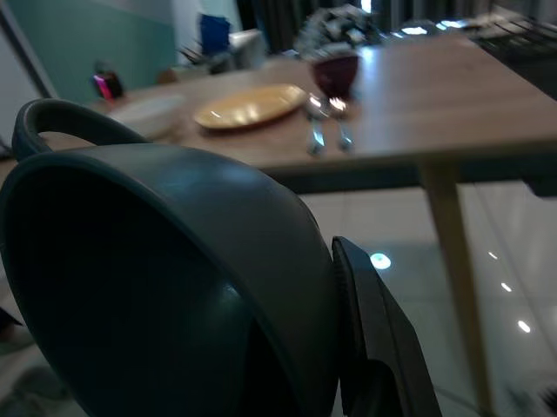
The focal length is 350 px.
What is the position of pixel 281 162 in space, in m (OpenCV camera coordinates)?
(0.004, -0.053, 0.431)

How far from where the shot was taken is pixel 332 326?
7.0cm

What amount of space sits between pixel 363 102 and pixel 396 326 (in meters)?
0.51

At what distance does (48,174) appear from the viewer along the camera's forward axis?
70 mm

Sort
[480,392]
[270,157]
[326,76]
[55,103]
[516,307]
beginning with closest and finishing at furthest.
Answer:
[55,103]
[270,157]
[326,76]
[480,392]
[516,307]

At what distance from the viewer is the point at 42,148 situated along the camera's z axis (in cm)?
7.5

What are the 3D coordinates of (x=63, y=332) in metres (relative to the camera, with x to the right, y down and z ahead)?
(-0.068, 0.041, 0.111)

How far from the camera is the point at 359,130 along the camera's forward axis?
45.2 cm

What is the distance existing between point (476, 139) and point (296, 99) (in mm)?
320

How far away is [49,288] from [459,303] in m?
0.66

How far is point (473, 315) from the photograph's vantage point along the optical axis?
2.025ft

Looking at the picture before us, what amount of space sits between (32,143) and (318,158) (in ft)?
1.18

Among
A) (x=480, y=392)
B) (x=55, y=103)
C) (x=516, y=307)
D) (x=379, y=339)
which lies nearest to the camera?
(x=379, y=339)

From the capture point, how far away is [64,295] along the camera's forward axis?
110mm

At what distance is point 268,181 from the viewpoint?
0.08 meters

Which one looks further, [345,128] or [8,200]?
[345,128]

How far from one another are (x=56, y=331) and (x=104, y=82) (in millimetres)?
1144

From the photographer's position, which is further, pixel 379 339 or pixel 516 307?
pixel 516 307

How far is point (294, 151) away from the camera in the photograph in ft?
1.47

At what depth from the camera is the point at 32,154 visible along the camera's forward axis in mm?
74

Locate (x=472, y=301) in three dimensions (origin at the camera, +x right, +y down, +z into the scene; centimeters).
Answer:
(33.5, 16.8, 60.3)

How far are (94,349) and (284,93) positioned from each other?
1.925 ft

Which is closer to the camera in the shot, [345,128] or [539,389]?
[345,128]
